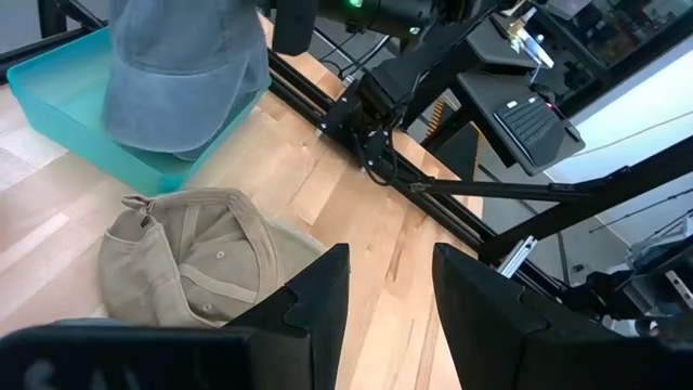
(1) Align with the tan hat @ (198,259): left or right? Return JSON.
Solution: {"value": "left"}
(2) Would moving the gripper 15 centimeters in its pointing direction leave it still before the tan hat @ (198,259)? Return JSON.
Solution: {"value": true}
